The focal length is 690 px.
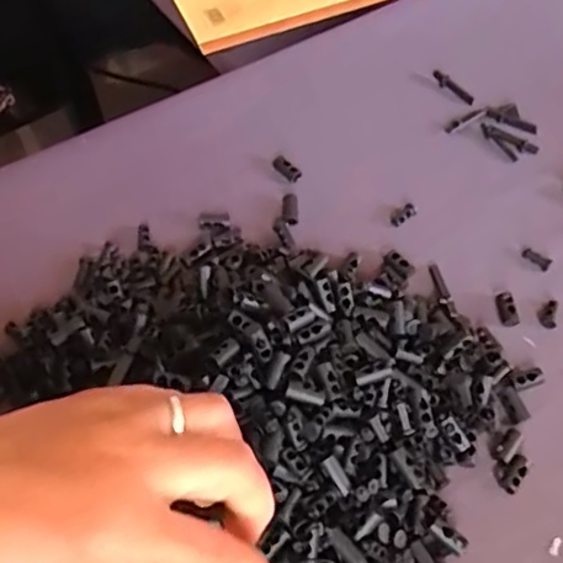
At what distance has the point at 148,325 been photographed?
1.121 ft

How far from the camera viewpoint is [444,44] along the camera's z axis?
49.8 cm

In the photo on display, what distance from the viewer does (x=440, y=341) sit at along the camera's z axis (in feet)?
1.193

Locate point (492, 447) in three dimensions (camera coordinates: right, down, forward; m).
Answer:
(0.104, 0.083, 0.348)

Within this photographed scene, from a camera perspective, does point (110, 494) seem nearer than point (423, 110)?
Yes

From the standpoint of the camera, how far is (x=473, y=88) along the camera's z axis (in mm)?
479

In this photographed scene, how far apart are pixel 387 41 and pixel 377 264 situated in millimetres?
190

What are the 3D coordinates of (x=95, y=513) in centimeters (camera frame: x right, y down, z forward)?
(-6.0, 7.4, 22.0)

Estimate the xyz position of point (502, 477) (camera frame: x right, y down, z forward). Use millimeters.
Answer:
(107, 95, 340)

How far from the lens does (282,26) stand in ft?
1.689

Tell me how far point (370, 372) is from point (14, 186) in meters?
0.240

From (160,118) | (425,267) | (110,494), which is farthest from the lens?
(160,118)

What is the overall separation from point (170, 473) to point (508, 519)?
179 millimetres

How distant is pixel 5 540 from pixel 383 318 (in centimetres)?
20.9

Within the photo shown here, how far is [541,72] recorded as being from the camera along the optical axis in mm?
497

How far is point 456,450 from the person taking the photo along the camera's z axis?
340 mm

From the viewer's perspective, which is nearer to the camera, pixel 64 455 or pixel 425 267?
pixel 64 455

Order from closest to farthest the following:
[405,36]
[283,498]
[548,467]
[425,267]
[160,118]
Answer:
1. [283,498]
2. [548,467]
3. [425,267]
4. [160,118]
5. [405,36]

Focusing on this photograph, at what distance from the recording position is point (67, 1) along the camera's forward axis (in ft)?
2.138

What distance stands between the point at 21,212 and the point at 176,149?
0.343 feet

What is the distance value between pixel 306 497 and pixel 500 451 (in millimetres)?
104

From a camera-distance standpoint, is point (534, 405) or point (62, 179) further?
point (62, 179)

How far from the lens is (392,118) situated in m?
0.461
